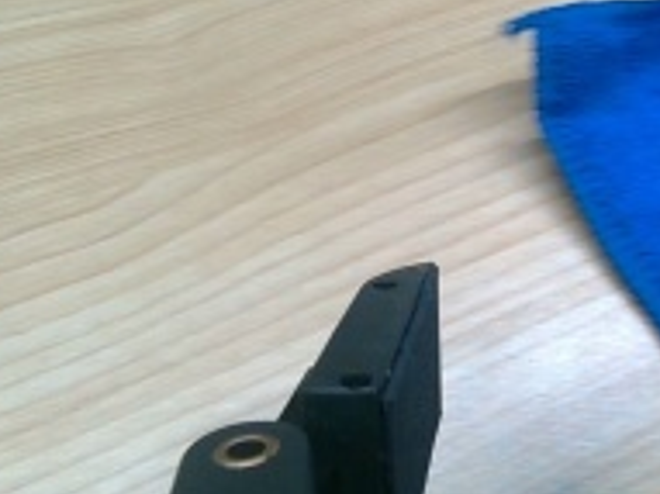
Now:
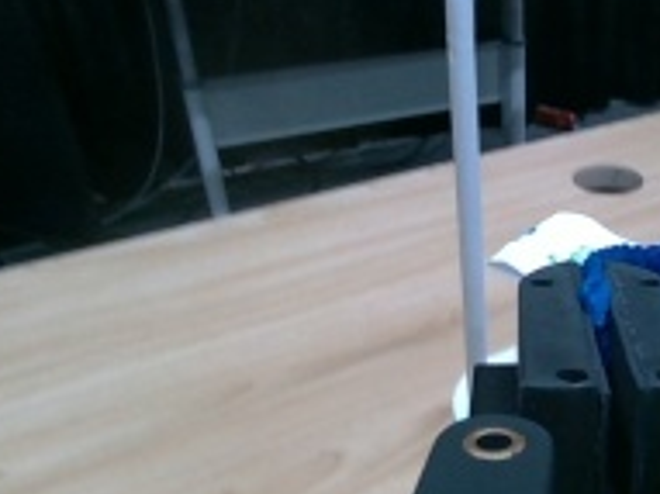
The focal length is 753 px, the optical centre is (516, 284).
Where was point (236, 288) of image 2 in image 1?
out of view
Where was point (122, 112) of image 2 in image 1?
out of view
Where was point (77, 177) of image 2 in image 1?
out of view
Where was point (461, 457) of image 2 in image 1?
on the gripper
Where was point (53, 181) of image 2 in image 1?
out of view
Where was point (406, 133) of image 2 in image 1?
out of view
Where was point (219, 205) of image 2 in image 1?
out of view
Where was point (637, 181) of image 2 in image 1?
out of view
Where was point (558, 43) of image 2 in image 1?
out of view
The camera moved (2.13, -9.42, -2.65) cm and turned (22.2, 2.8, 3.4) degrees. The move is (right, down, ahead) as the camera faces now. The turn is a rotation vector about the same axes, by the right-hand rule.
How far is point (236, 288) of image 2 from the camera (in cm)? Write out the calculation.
In image 1: out of view, so can't triangulate
Depth ≈ 40.7 cm
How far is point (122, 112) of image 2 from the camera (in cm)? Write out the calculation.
In image 1: out of view, so can't triangulate
Depth ≈ 180.0 cm
